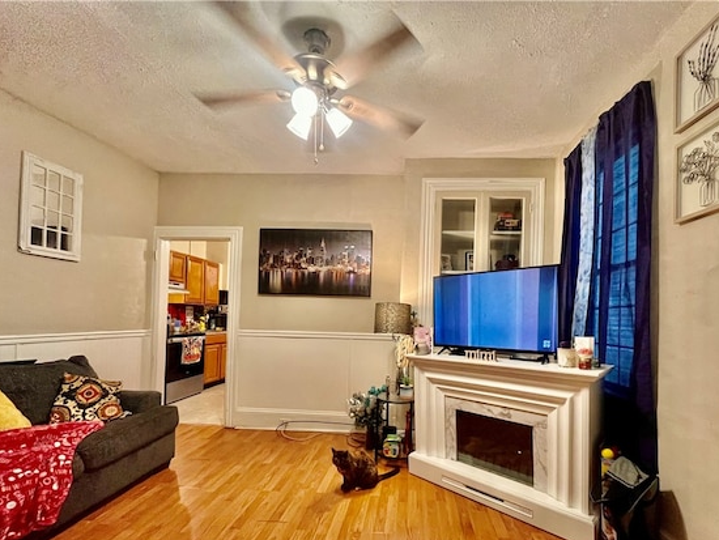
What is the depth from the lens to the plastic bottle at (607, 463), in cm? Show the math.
Opposite edges: (604, 447), (604, 476)
Real size across the view: about 15.0 cm
Size in pixels = 476 - 447 = 29 px
Focal length: about 360 px
Distance from the camera = focal length * real size / size in pixels = 360 * 15.0 / 29 = 186.2 cm
